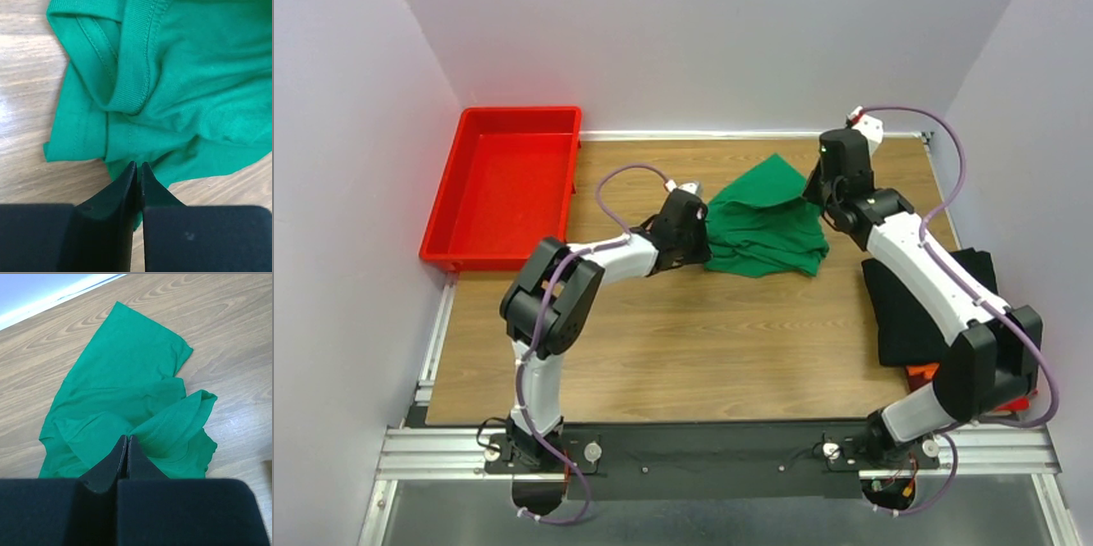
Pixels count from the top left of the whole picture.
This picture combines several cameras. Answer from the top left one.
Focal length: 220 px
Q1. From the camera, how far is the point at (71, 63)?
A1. ~14.0 cm

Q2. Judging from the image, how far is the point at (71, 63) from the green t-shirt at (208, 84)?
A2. ~9.7 cm

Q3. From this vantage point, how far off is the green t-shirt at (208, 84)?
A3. ~16.4 cm

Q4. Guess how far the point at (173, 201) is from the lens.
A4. ~8.1 cm

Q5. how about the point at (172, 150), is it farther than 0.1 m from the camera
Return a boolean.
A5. true

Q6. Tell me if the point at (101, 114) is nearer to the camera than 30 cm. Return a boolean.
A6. true

